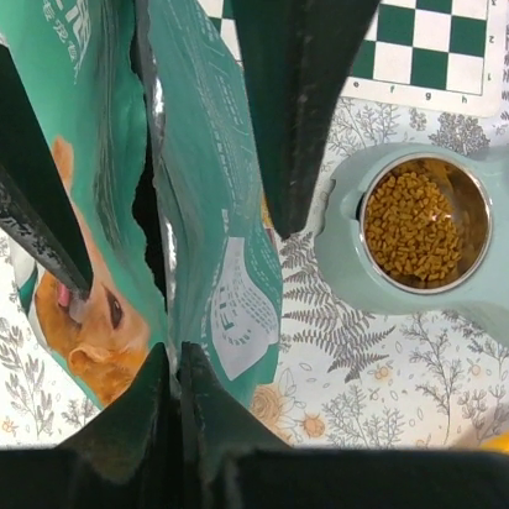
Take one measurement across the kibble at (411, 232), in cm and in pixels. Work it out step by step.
Real span ≈ 10.3 cm
Edge pixels: (396, 168), (424, 282)
Span in the image = √((424 − 396)² + (282 − 168)²) = 117 px
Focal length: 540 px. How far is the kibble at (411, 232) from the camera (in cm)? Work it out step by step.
Distance from the camera = focal length × real span / span in the image = 540 × 10.3 / 117 = 47.5 cm
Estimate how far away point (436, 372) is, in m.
0.504
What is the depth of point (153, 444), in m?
0.080
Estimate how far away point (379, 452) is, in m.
0.034
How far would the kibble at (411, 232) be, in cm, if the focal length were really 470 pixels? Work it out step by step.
Distance from the camera = focal length × real span / span in the image = 470 × 10.3 / 117 = 41.4 cm
